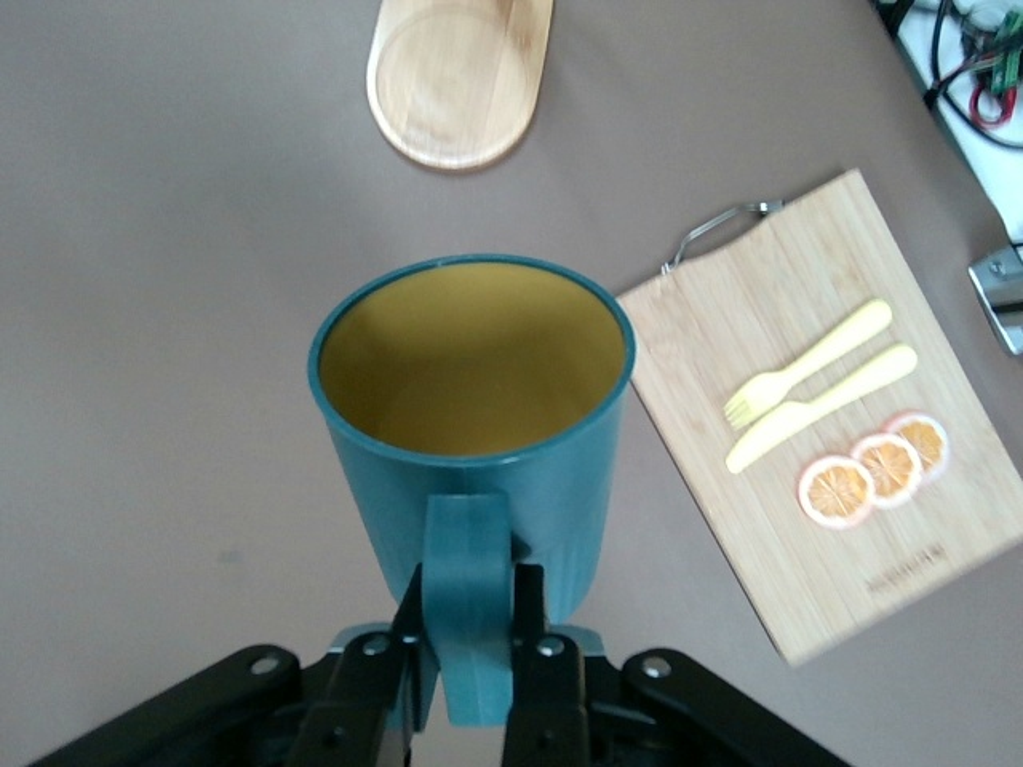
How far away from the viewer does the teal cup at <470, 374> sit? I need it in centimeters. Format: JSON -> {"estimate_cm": 19.9}
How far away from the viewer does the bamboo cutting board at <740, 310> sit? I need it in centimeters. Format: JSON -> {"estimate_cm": 49.3}
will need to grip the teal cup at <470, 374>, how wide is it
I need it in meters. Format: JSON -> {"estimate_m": 0.068}
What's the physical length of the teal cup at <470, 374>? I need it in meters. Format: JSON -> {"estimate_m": 0.113}
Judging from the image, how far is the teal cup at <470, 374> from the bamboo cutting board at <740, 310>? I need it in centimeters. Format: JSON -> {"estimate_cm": 35.7}
